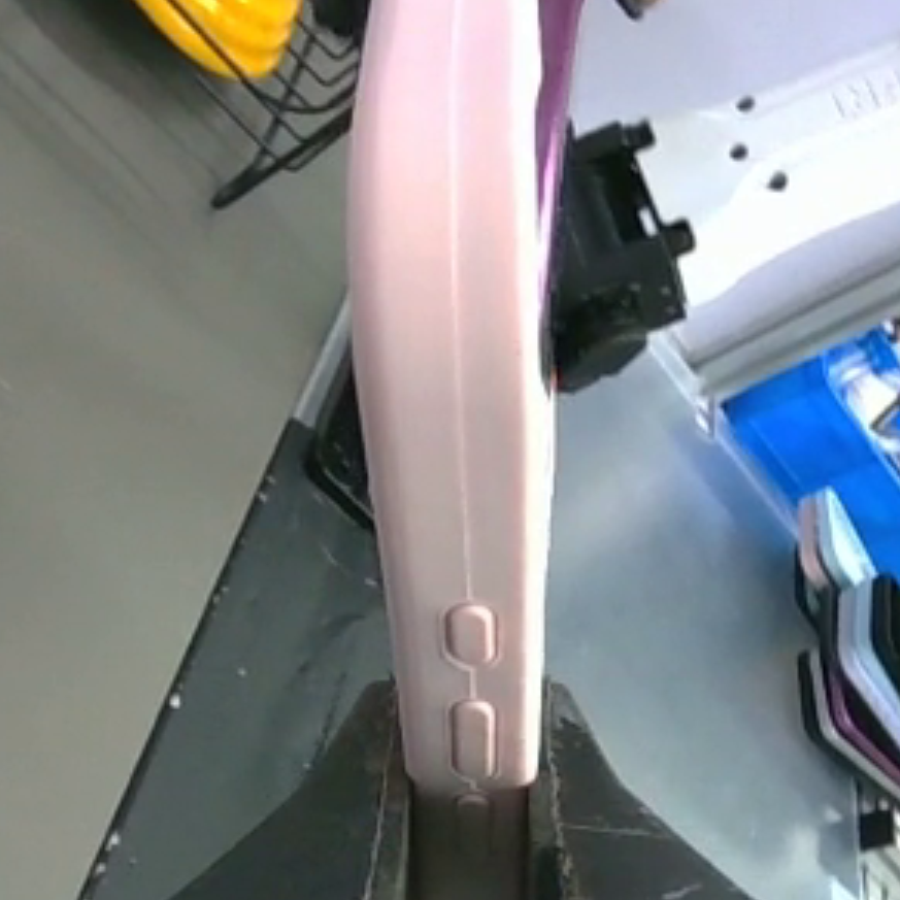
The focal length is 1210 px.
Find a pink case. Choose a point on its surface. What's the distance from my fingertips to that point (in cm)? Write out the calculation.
Where the fingertips would meet: pixel (475, 711), depth: about 14.9 cm
Pink case: pixel (440, 165), depth: about 7.1 cm
Ahead = object depth - fingertip depth = 7.1 - 14.9 = -7.8 cm
Right of the fingertips: about -0.3 cm
Down from the fingertips: about -4.2 cm
Total distance = sqrt(ahead^2 + right^2 + down^2) = sqrt((-7.8)^2 + (-0.3)^2 + (-4.2)^2) = 8.9 cm
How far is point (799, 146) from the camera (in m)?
0.461
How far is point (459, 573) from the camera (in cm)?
8.7
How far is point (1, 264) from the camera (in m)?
0.407
